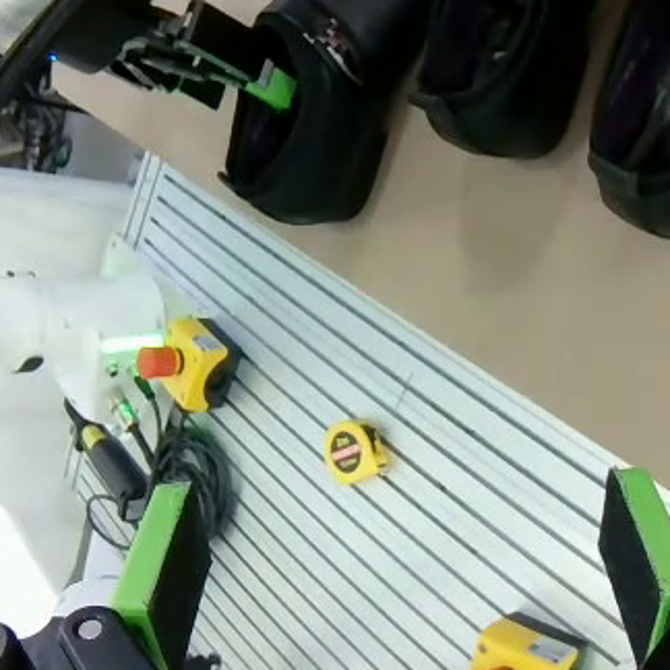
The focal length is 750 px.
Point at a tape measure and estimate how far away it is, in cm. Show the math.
Location: (356, 453)
Opposite edges: (339, 423), (367, 478)
Apparent span = √((367 - 339)² + (478 - 423)²) = 62 px
Physical span ≈ 5.8 cm
Depth = focal length · physical span / apparent span = 750 · 5.8 / 62 = 70.2 cm
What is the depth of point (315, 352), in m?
0.748
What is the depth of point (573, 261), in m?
0.424
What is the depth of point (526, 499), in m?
0.588
